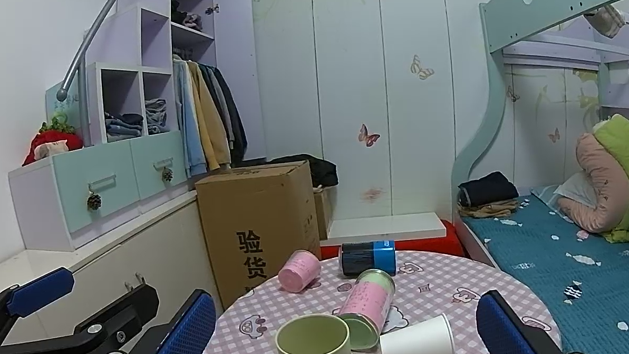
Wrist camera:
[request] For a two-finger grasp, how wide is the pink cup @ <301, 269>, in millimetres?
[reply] Approximately 62mm
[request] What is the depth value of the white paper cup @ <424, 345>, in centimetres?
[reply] Approximately 35.6cm
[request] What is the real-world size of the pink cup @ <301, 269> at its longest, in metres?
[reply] Approximately 0.091m
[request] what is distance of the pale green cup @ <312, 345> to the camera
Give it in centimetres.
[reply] Approximately 35.6cm
